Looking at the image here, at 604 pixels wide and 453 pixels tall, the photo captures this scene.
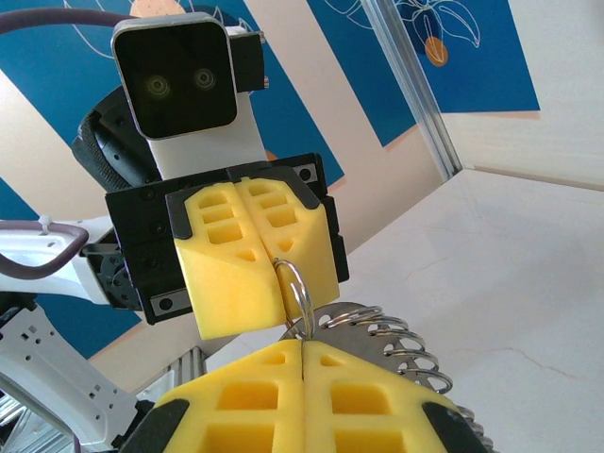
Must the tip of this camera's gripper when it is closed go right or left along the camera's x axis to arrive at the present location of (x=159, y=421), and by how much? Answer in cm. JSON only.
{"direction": "left", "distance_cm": 2.3}

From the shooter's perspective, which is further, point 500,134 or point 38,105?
point 500,134

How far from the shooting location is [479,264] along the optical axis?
57.1 cm

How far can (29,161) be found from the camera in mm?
651

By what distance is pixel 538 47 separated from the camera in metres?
0.525

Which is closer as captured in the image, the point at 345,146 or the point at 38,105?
the point at 38,105

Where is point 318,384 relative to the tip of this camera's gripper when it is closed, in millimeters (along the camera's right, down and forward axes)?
(2, -4, -25)

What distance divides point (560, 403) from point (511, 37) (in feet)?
1.645

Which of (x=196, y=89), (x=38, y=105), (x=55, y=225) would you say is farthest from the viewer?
(x=38, y=105)

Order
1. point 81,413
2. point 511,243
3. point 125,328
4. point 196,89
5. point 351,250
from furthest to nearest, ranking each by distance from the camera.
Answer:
point 351,250
point 125,328
point 511,243
point 81,413
point 196,89

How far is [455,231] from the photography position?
0.671 meters

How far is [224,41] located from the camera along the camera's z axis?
144 millimetres

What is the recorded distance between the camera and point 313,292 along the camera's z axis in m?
0.109

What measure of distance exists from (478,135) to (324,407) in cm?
81.0

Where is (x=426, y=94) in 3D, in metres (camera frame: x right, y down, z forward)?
(0.276, -0.289, 0.809)

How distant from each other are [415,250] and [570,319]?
0.950 feet

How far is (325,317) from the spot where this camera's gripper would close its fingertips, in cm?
2.4

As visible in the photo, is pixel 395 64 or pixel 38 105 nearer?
pixel 38 105

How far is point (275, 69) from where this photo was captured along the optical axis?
73.1cm

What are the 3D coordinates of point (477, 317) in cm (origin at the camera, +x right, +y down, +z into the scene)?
(23.9, 12.3, 49.7)

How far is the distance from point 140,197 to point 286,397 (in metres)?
0.119

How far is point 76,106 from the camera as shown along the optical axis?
650mm

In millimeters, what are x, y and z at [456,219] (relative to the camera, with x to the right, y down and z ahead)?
(295, -13, 699)

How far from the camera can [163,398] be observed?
0.212 feet

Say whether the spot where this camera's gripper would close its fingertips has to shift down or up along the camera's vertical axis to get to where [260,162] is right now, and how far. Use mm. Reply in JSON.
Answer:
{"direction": "up", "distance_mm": 62}

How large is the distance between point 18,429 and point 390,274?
1.045m

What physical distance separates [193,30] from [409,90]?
758 mm
